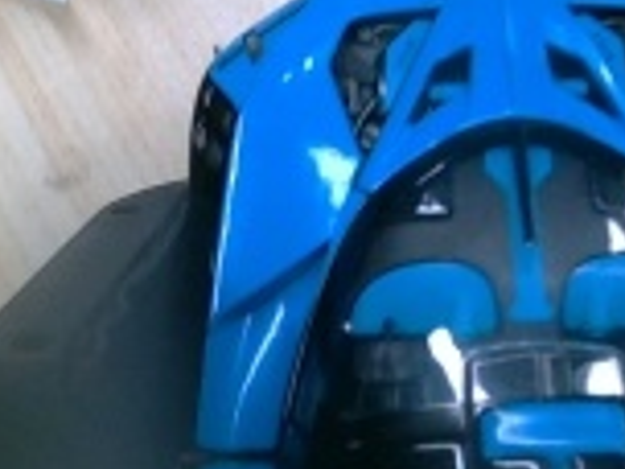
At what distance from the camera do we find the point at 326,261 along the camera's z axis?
76 millimetres

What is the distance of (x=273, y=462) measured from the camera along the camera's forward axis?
7.3cm

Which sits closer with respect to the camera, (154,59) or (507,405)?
(507,405)

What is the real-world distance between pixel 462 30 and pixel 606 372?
0.109 ft

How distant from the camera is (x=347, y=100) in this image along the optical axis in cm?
8.1

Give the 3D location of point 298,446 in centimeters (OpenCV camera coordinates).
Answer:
(-0.1, 1.7, 7.4)

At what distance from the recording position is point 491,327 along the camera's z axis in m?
0.072

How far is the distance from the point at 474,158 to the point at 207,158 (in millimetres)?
25

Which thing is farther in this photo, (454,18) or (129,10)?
(129,10)

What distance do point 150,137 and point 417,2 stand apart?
5.0 cm

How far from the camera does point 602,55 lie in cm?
7.7

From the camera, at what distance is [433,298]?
0.074 m

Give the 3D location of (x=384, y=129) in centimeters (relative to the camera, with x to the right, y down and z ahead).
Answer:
(0.6, -0.9, 7.8)

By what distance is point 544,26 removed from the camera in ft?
0.259

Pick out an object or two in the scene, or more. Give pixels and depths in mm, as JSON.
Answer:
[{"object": "blue toy car", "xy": [520, 224], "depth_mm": 75}]

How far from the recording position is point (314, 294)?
0.250 feet

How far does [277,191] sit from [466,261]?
1.8cm
